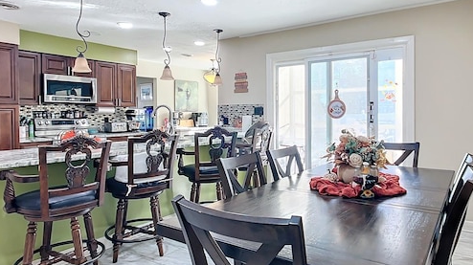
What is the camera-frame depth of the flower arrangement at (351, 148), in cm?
191.4
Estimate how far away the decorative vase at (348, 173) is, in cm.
193.7
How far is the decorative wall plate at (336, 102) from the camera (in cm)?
427.7
